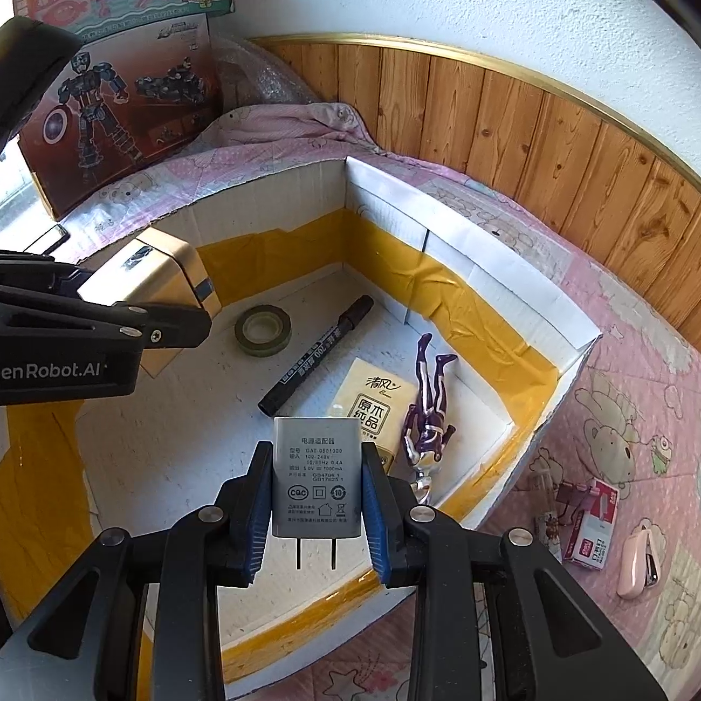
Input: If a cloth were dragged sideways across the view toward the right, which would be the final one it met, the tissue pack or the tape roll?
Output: the tissue pack
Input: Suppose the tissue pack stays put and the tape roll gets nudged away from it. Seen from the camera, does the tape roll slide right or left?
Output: left
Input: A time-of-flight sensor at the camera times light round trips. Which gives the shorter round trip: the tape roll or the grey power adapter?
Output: the grey power adapter
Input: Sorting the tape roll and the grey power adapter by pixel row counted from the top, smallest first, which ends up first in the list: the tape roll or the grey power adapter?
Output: the tape roll
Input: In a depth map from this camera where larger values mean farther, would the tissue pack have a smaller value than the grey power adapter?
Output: no
